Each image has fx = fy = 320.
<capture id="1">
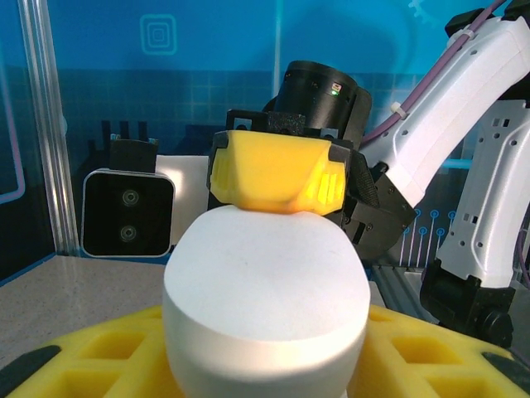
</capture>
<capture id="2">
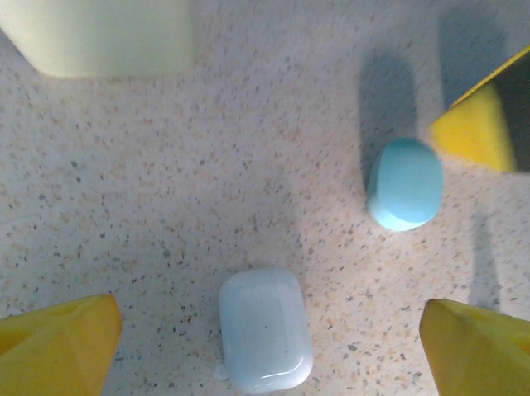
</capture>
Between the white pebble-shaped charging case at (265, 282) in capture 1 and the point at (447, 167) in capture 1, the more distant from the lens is the point at (447, 167) in capture 1.
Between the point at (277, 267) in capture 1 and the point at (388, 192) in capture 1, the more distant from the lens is the point at (388, 192) in capture 1.
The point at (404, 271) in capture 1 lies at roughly 0.68 m from the camera.
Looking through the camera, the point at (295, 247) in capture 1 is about 0.07 m away.
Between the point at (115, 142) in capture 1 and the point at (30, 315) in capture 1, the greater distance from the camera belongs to the point at (30, 315) in capture 1.
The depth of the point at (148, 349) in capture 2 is 0.17 m.
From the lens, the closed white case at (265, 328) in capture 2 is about 0.16 m away.
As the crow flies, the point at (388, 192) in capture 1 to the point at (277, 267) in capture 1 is 0.22 m.
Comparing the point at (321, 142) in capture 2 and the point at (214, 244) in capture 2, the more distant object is the point at (321, 142) in capture 2.
